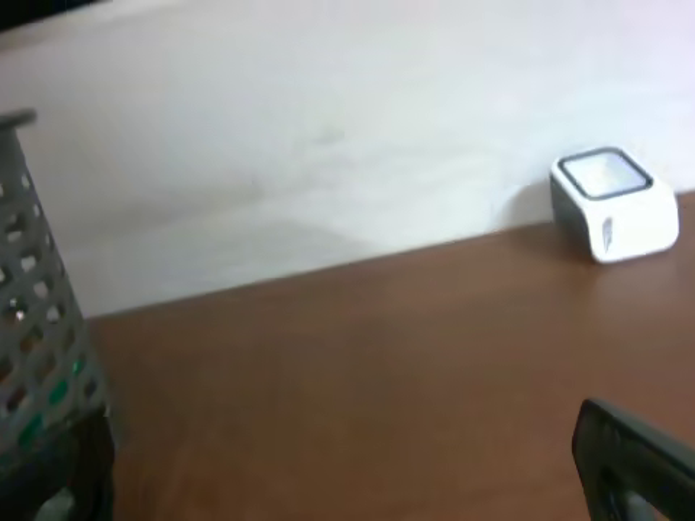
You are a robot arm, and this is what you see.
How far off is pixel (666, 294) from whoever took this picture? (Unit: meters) 0.426 m.
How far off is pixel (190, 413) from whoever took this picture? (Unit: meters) 0.439 m.
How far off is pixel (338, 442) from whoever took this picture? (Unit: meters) 0.362 m.
